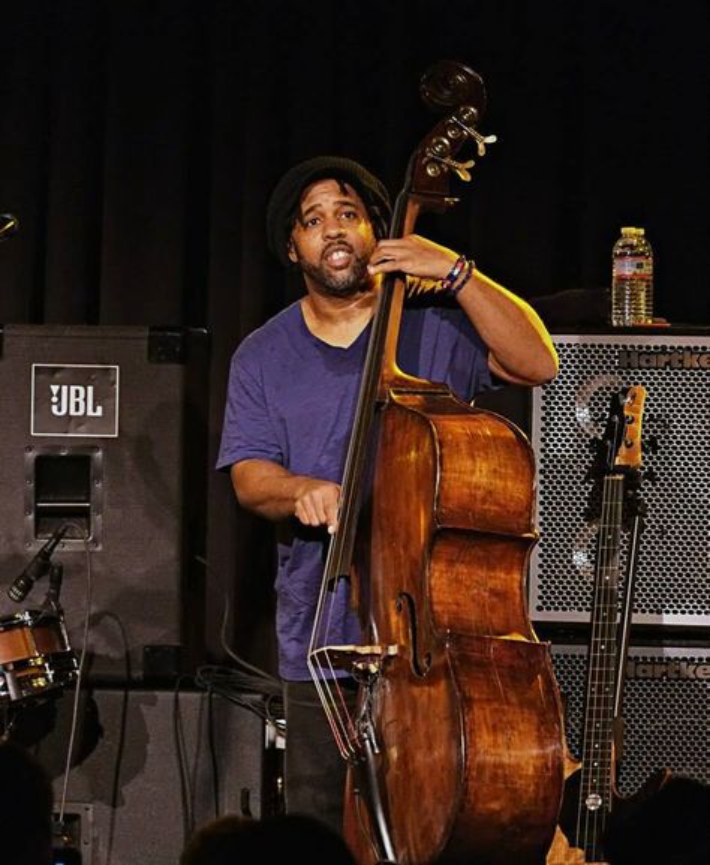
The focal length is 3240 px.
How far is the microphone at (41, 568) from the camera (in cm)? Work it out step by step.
Edge pixels: (67, 526), (9, 598)
Physical size across the line of sight ≈ 20.4 cm
Size in pixels = √((67 − 9)² + (598 − 526)²) = 92 px
Depth = focal length × physical size / size in pixels = 3240 × 20.4 / 92 = 718.4 cm
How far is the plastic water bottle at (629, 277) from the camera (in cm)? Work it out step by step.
Edge pixels: (632, 226), (631, 327)
Physical size across the line of sight ≈ 23.8 cm
Size in pixels = √((632 − 631)² + (327 − 226)²) = 101 px
Depth = focal length × physical size / size in pixels = 3240 × 23.8 / 101 = 763.5 cm
